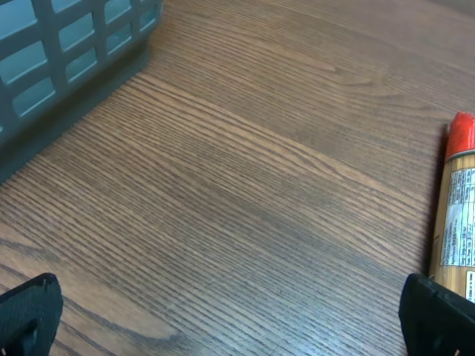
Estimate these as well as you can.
TCP correction for the grey plastic basket near column 19, row 62	4.2 inches left, 2.1 inches up.
forward gap from the fingertips along the gripper's axis to the grey plastic basket near column 19, row 62	4.1 inches.
